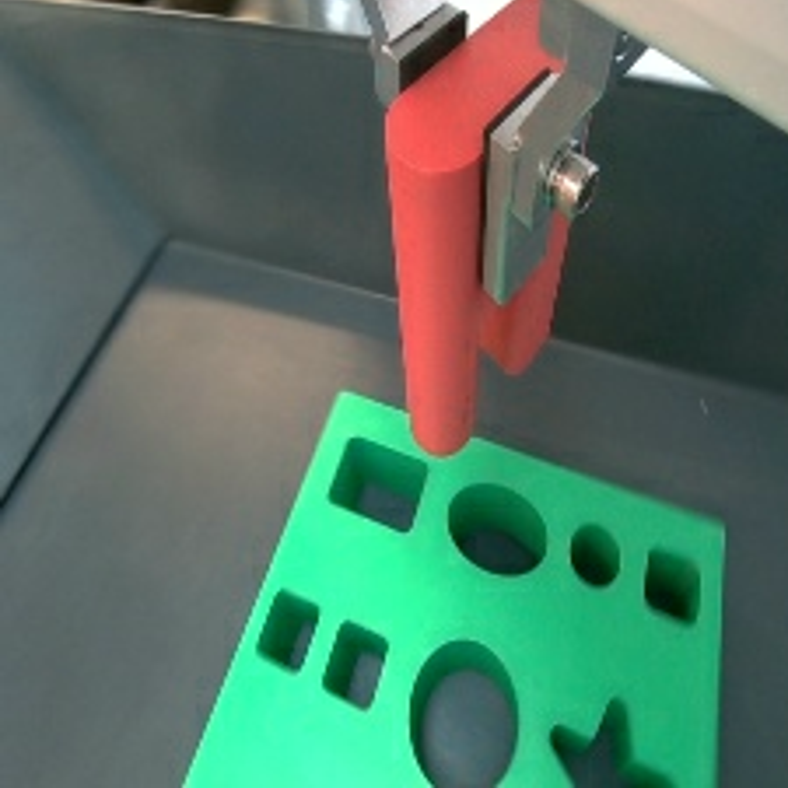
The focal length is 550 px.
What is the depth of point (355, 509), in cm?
36.2
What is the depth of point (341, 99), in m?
0.363
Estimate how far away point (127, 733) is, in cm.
31.2
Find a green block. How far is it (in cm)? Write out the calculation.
Pixel: (600, 611)
Edges: (263, 591), (718, 607)
Apparent size = √((718 − 263)² + (607 − 591)²) = 455 px
Real size ≈ 23.7 cm
Depth = focal length × real size / apparent size = 550 × 23.7 / 455 = 28.6 cm
